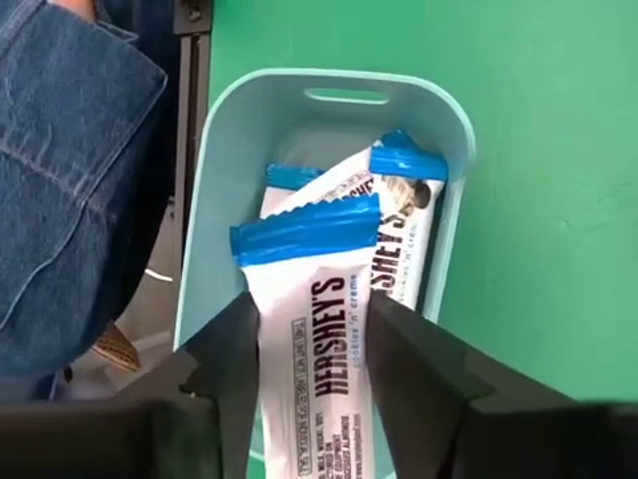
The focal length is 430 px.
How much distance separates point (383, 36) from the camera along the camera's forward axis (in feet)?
0.69

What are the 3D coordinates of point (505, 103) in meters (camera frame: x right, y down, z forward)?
(0.081, -0.060, 0.198)

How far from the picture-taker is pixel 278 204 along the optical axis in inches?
8.34

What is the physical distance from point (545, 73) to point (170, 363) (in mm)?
197

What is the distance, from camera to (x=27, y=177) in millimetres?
267

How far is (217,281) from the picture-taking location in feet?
0.65

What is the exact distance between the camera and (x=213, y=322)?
0.08 metres

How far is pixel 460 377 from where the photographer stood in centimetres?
6.6

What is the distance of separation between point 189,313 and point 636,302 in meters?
0.19

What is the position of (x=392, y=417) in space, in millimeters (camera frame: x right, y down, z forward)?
(16, 38, 94)

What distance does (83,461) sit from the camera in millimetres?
34

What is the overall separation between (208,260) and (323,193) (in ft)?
0.19

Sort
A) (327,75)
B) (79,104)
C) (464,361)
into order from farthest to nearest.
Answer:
(79,104), (327,75), (464,361)

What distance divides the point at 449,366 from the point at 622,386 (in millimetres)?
169

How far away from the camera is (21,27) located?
26.6cm

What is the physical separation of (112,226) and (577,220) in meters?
0.26

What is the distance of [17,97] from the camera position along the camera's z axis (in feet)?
0.88

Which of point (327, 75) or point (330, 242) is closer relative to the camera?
point (330, 242)

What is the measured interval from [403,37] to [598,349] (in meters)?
0.16

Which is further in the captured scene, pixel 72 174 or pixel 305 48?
pixel 72 174

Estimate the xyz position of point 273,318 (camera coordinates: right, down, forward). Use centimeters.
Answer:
(-1.1, 1.8, 9.6)

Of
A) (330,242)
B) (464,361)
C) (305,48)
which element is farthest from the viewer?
(305,48)

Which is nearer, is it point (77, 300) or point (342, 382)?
point (342, 382)
